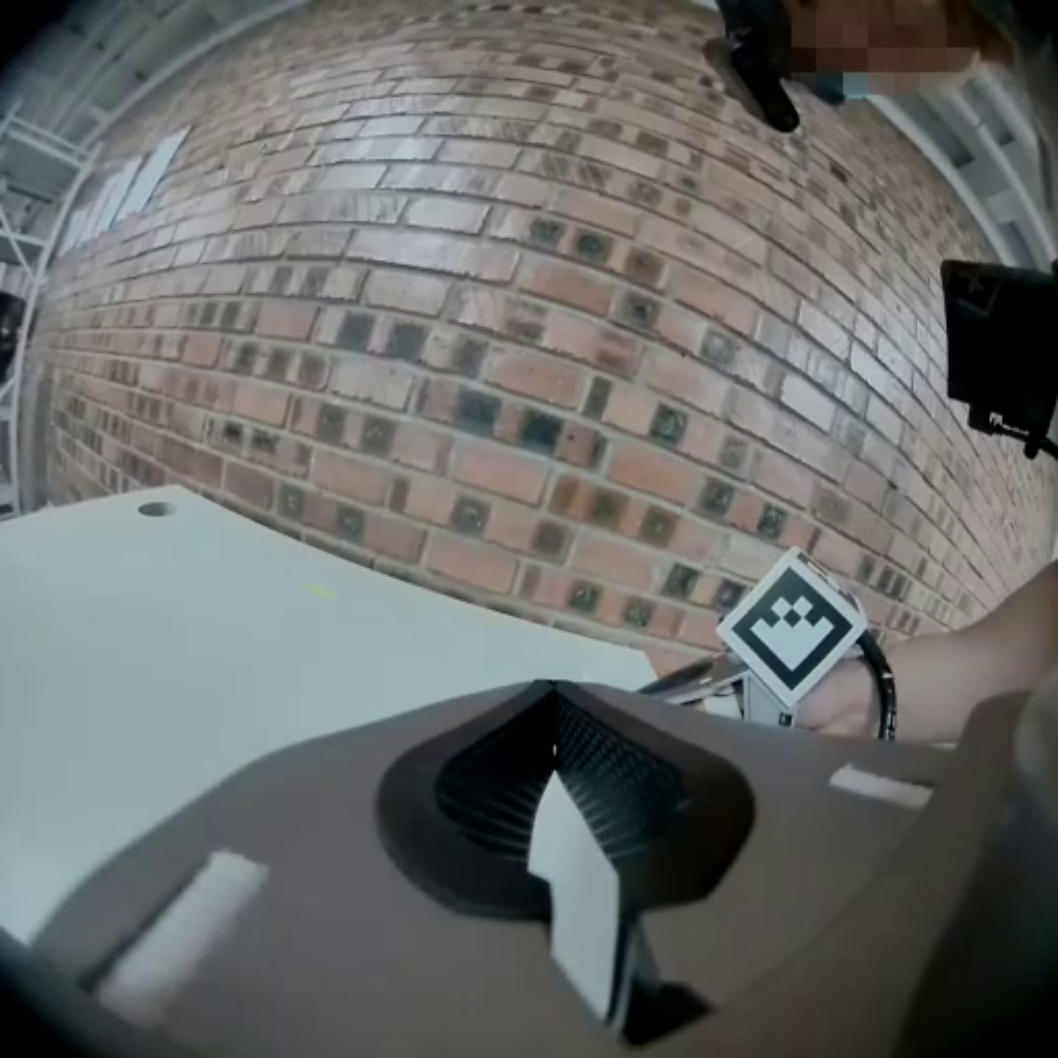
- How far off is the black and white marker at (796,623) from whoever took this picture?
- 0.141m
